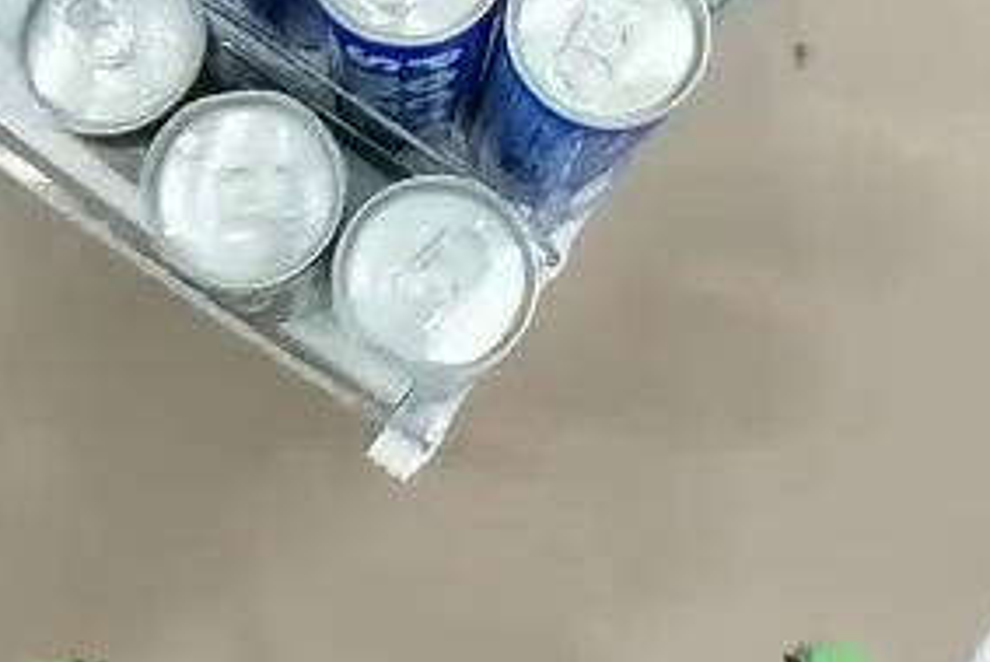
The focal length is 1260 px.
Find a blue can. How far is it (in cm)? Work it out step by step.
Pixel: (603, 40)
Edge pixels: (509, 4), (650, 129)
Apparent size = √((650 - 509)² + (129 - 4)²) = 188 px
True size ≈ 4.7 cm
Distance from the camera = focal length · true size / apparent size = 1260 · 4.7 / 188 = 31.5 cm
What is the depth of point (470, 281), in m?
0.319
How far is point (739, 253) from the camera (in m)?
0.450
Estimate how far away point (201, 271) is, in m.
0.319
